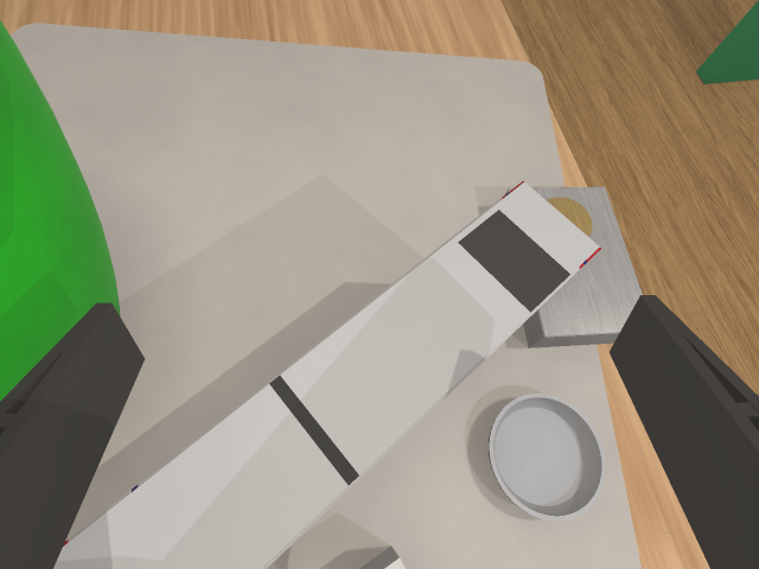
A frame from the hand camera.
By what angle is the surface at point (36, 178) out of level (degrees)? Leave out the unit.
82
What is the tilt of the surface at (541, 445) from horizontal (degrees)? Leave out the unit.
0
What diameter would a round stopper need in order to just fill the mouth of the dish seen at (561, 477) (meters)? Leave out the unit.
0.047
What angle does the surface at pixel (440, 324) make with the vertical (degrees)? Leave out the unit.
90
